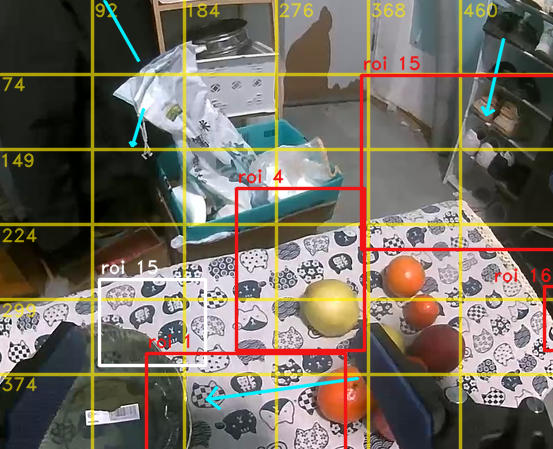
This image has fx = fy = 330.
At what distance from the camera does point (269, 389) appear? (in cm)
About 35.7 centimeters.

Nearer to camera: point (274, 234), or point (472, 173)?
Point (274, 234).

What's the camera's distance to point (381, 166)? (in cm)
About 140.9 centimeters.

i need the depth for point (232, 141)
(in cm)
About 72.6 centimeters.

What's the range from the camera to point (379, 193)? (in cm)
About 126.5 centimeters.

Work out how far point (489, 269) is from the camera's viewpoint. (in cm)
About 49.9 centimeters.

